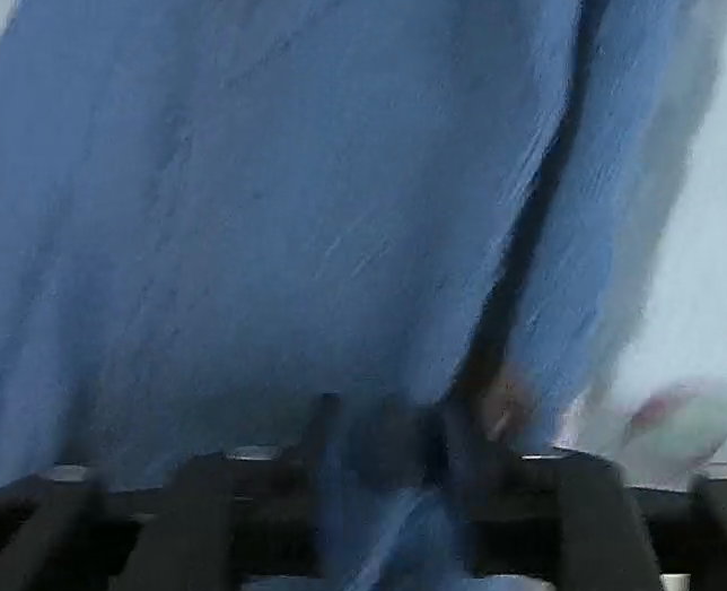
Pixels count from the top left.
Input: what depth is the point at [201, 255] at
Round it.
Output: The point at [201, 255] is at a depth of 18 centimetres.
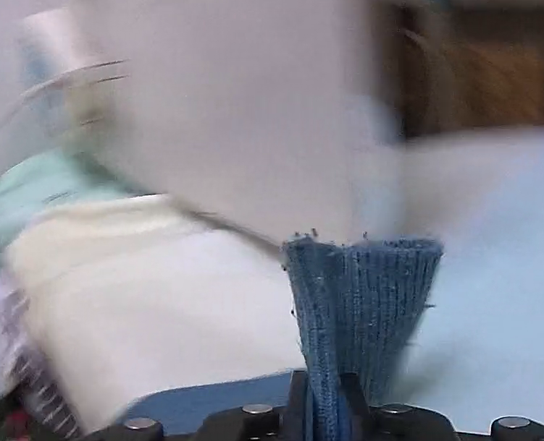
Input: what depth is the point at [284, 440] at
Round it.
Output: The point at [284, 440] is at a depth of 9 centimetres.
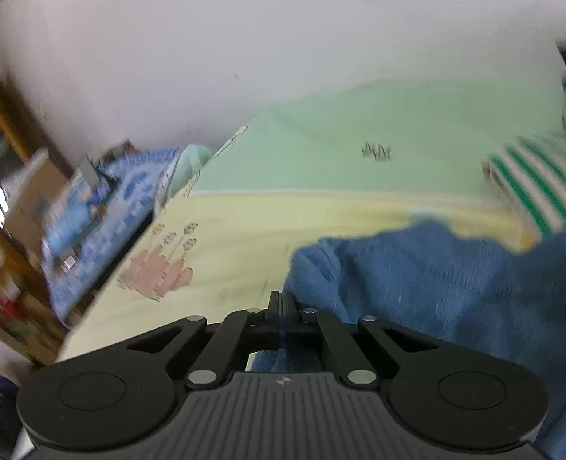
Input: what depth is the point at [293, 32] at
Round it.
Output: The point at [293, 32] is at a depth of 33 centimetres.
